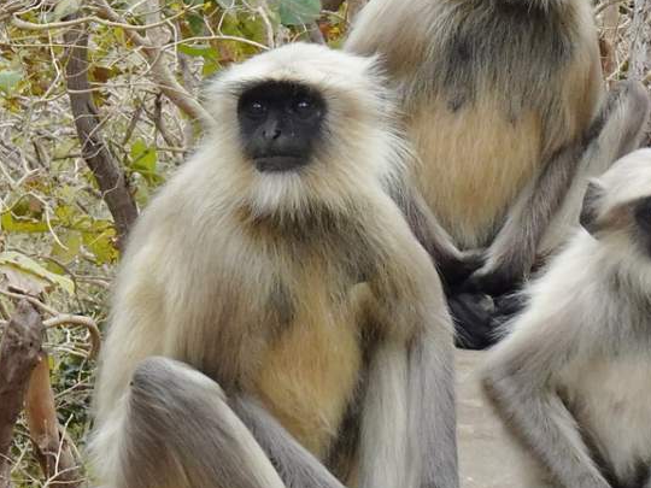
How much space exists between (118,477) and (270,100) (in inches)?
31.5

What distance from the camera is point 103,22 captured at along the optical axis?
4.34 m

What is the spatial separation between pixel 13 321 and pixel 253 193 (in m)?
1.69

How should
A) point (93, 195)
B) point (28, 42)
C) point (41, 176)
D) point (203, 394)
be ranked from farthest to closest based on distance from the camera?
point (93, 195), point (41, 176), point (28, 42), point (203, 394)

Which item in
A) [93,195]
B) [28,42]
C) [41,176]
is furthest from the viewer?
[93,195]

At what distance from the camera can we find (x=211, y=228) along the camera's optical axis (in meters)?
3.40

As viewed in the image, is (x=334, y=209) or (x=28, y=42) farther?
(x=28, y=42)

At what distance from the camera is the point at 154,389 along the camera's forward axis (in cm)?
322

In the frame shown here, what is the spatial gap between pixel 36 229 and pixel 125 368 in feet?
6.58

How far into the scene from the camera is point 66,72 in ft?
21.0

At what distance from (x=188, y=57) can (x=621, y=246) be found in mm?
3509

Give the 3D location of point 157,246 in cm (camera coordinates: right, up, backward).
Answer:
(-35, 0, -352)

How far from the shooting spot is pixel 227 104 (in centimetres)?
340

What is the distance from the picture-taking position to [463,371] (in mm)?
4732

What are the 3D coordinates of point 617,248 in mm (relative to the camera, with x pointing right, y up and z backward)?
(611, -10, -3542)

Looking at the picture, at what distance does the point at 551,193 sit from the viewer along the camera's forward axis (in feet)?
16.4

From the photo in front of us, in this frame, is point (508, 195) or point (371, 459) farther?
point (508, 195)

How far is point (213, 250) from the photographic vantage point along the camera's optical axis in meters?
3.39

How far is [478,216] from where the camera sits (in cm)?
504

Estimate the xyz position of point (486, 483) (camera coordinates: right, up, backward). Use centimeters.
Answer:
(39, -59, -415)

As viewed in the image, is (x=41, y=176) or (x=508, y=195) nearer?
(x=508, y=195)

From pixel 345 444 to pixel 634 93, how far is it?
1.84 metres

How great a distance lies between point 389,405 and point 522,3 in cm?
181
